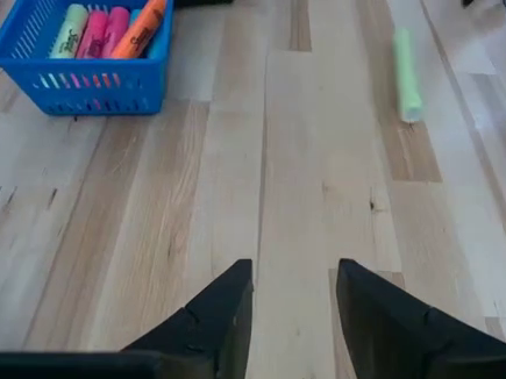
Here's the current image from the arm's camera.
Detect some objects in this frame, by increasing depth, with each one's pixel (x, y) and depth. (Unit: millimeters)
- orange marker: [137, 36], 294 mm
- pink marker: [91, 45], 308 mm
- green marker: [410, 101], 311 mm
- pink marker: [116, 28], 322 mm

